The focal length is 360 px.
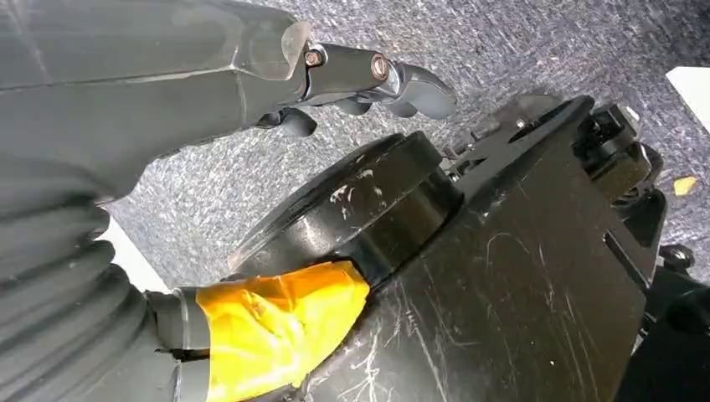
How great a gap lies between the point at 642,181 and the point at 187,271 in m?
1.119

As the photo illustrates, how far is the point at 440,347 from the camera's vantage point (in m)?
0.117

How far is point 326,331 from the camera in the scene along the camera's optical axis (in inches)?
3.94

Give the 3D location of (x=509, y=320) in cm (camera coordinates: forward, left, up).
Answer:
(12.9, -5.4, -4.3)

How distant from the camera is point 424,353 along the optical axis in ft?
0.379

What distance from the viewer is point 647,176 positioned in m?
0.196

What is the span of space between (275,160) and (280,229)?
0.670 m

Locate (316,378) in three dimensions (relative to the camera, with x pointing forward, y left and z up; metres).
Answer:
(0.111, 0.014, -0.054)

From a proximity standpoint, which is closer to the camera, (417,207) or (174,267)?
(417,207)

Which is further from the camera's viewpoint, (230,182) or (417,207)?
(230,182)

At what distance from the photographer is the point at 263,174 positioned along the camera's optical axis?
798 millimetres

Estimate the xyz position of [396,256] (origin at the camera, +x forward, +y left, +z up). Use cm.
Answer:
(12.7, -1.2, -1.9)

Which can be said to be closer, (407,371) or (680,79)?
(407,371)

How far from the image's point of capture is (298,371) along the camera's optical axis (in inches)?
3.75

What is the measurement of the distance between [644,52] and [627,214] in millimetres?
386

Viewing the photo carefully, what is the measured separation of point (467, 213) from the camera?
139 millimetres

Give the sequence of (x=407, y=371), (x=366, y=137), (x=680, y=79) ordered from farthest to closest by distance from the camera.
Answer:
(x=366, y=137), (x=680, y=79), (x=407, y=371)

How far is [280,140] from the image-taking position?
0.742 metres

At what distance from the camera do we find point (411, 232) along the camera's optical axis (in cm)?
13.1

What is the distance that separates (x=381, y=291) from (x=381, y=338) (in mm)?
15

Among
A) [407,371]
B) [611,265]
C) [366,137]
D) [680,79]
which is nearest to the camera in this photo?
[407,371]

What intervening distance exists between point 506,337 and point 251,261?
95mm

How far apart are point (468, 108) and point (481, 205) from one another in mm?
467
